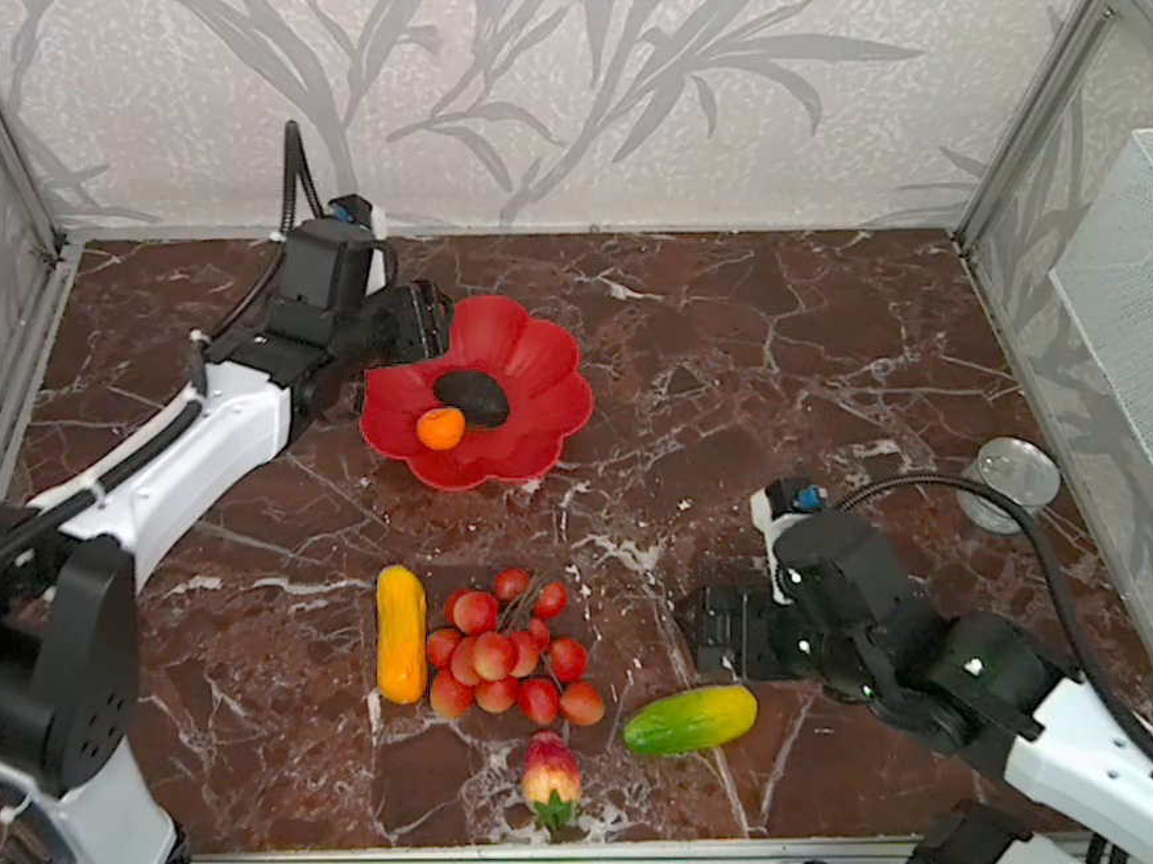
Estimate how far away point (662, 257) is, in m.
1.224
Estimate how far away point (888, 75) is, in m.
1.117
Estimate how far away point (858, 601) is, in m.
0.600
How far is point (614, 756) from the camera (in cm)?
84.1
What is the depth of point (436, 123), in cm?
115.5
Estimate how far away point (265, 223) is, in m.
1.269
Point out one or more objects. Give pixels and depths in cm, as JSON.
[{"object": "red fake strawberry", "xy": [551, 777], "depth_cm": 78.4}, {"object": "red lychee bunch", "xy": [498, 651], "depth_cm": 81.6}]
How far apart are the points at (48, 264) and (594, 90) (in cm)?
73.0
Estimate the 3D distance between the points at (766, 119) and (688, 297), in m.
0.230
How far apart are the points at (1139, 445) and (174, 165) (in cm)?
104.3
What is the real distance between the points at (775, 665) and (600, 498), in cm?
31.1
